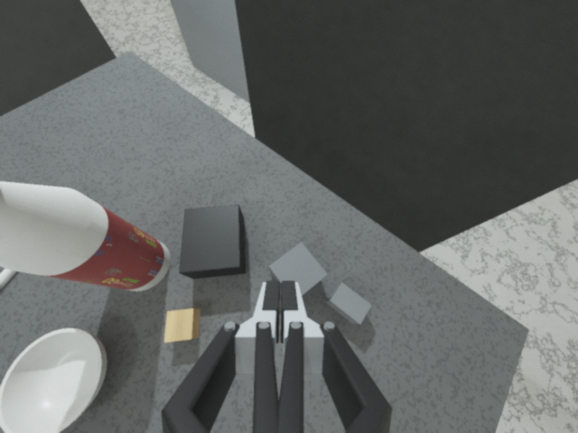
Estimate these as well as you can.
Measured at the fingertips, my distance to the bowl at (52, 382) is 24.9 cm.
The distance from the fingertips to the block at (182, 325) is 13.3 cm.
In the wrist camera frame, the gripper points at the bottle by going up.
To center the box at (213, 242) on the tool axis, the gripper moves 7.1 cm left and 0.9 cm up.
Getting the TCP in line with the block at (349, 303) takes 6.9 cm right and 5.0 cm down.
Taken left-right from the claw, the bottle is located 13.3 cm left.
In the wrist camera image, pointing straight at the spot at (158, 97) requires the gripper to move up.
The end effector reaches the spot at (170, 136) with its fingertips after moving 17.0 cm left, 13.6 cm up and 22.8 cm forward.
